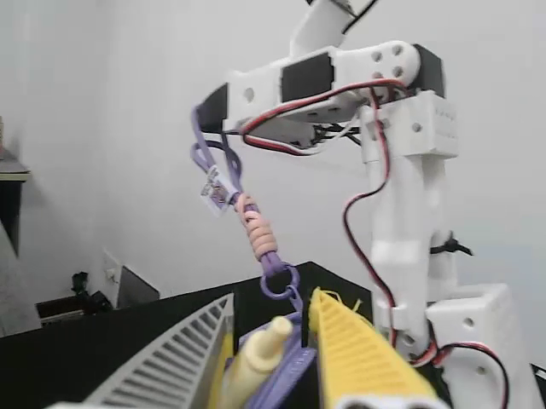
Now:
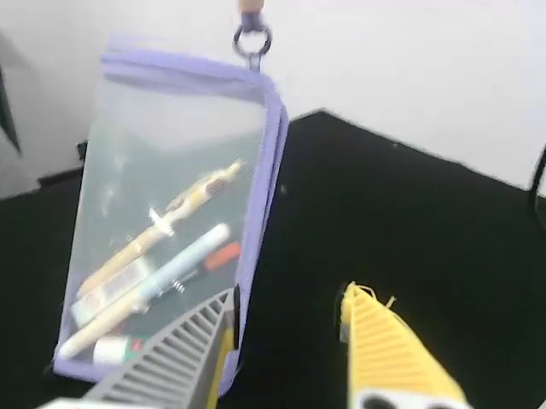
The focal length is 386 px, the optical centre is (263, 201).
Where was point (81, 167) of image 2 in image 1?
[74, 299]
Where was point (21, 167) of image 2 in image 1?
[34, 300]
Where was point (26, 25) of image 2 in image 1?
[52, 167]
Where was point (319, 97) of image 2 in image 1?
[308, 248]
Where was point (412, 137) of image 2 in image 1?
hidden
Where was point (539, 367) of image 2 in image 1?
out of view
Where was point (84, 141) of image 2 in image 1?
[83, 272]
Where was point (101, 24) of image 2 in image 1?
[120, 170]
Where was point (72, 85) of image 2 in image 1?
[83, 219]
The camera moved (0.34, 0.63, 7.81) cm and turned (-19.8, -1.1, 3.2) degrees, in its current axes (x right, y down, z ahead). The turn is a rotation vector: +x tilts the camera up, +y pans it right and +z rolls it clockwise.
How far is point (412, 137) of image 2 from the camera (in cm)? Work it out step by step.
Same point in image 1: hidden, so can't triangulate
Depth ≈ 68.0 cm
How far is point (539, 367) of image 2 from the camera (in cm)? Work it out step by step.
Same point in image 1: out of view, so can't triangulate
Depth ≈ 30.4 cm
